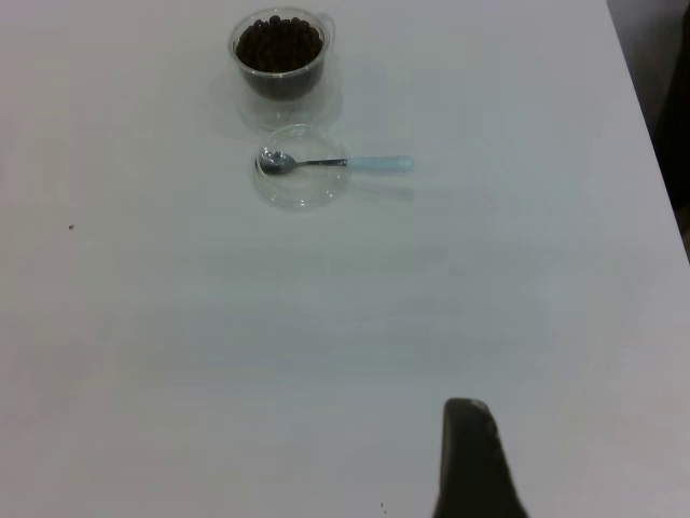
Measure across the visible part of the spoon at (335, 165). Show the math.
Real size ≈ 13.8 cm
Edge pixels: (259, 160), (411, 170)
Apparent size = √((411 − 259)² + (170 − 160)²) = 152 px
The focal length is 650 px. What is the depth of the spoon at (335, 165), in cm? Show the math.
Distance = focal length × real size ÷ apparent size = 650 × 13.8 ÷ 152 = 59.0 cm
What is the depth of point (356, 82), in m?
0.643
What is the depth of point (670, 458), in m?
0.451
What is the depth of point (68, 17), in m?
0.710
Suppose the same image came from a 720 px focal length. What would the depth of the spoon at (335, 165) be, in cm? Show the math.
Distance = focal length × real size ÷ apparent size = 720 × 13.8 ÷ 152 = 65.4 cm
